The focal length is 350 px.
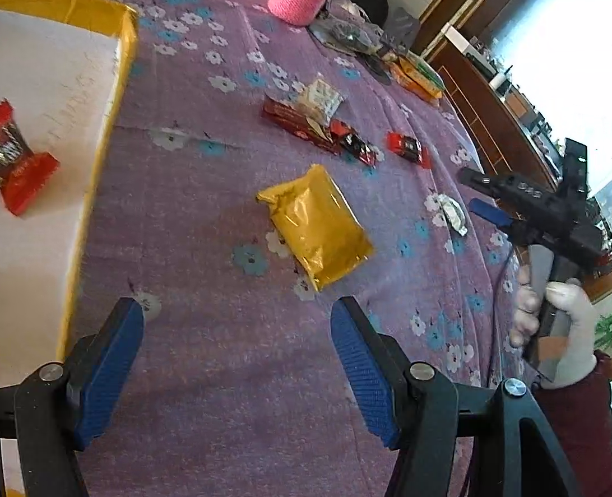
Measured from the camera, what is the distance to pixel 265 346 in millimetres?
185

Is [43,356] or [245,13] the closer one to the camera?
[43,356]

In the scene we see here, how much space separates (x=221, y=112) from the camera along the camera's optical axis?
256mm

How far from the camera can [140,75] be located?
0.224 metres

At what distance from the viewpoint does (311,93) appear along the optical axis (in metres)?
0.334

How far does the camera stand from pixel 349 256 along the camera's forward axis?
0.224 meters

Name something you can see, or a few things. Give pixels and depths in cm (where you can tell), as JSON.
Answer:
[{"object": "table", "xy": [231, 461], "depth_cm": 14.2}, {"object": "yellow-rimmed tray", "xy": [118, 69]}, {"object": "gold packet", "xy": [315, 232], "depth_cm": 21.7}]

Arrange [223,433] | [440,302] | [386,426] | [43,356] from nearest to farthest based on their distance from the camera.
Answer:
[386,426]
[43,356]
[223,433]
[440,302]

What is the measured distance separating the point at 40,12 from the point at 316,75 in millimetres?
310

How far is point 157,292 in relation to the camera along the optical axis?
6.37 inches

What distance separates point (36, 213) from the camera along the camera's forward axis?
0.134 m

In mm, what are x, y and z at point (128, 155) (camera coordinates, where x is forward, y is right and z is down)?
(187, -108, -57)

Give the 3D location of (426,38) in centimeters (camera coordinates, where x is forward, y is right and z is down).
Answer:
(147.5, 67.7, -103.5)

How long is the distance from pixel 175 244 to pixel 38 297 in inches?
3.18

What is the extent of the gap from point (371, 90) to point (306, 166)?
24.2 centimetres

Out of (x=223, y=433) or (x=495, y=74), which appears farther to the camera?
(x=495, y=74)

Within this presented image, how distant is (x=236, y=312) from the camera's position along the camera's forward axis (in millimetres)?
184

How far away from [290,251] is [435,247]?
189 mm
